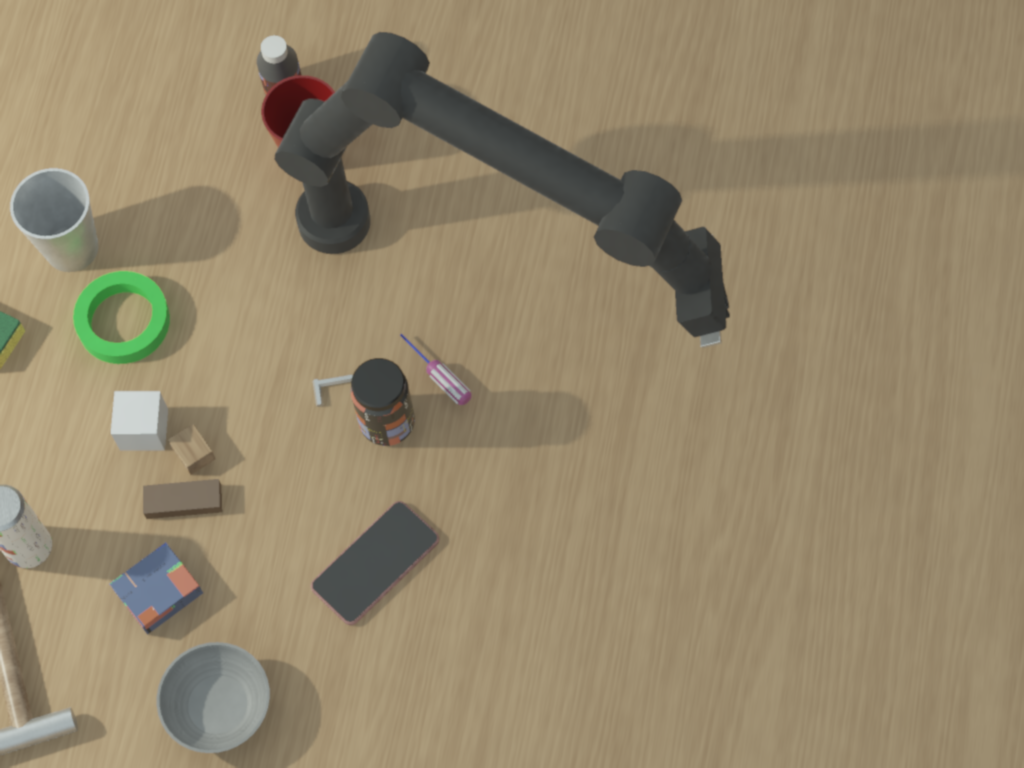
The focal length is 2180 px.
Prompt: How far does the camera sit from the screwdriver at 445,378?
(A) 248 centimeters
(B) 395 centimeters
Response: A

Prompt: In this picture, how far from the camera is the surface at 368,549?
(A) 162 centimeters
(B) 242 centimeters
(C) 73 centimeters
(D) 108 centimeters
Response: B

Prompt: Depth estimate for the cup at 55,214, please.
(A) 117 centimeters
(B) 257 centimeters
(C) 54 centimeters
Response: B

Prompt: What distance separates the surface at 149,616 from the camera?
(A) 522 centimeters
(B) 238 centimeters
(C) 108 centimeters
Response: B

